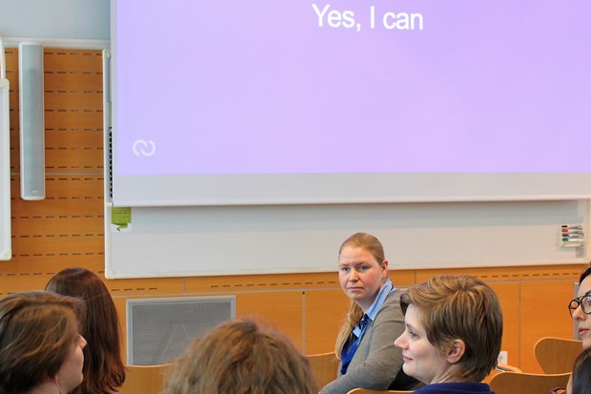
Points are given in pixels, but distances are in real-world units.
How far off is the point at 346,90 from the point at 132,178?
1447 mm

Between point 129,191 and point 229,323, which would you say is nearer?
point 229,323

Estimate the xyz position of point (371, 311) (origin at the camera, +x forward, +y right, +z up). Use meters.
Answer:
(3.07, 0.30, -0.46)

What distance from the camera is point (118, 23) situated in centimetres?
440

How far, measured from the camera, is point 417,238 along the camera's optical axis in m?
5.02

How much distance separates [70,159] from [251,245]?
1217 millimetres

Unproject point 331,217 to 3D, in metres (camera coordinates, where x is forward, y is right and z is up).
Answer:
(4.85, 0.22, -0.13)

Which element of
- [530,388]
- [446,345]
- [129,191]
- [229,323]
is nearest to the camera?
[229,323]

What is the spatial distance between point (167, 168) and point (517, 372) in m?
2.42

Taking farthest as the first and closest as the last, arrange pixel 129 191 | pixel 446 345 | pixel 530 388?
pixel 129 191 → pixel 530 388 → pixel 446 345

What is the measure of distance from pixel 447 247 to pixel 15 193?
275cm

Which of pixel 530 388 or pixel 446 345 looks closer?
pixel 446 345

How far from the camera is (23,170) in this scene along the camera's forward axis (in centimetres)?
429

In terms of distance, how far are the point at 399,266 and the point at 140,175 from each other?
69.4 inches

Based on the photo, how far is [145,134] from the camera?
4.45 metres

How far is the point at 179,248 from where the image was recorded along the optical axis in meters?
4.61

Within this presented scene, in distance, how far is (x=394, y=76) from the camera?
4923mm

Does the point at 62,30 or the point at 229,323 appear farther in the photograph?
the point at 62,30

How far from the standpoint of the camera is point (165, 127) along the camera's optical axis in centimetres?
450

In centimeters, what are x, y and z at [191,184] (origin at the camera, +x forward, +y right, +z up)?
(455, -63, 7)

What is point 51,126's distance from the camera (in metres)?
4.44

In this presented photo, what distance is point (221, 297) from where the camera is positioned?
186 inches

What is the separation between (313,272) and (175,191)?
3.35 feet
